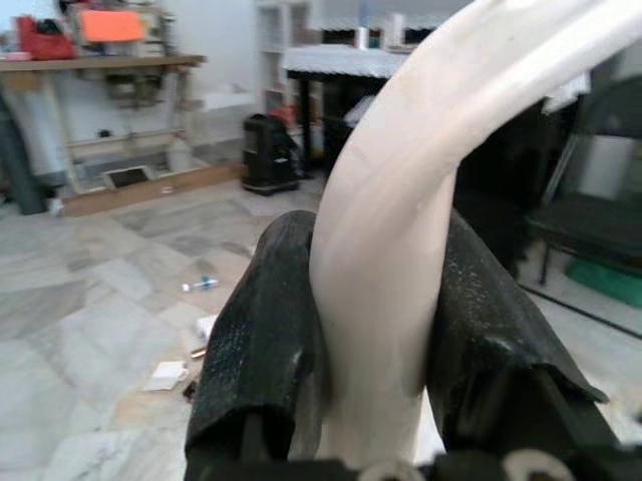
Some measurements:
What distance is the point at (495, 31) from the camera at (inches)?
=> 3.4 in
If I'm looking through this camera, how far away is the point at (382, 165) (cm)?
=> 9.5 cm
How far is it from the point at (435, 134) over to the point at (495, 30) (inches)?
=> 1.0 in
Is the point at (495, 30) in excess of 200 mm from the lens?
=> no
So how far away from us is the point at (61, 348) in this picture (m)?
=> 1.167 m
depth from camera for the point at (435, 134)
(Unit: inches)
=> 3.7 in
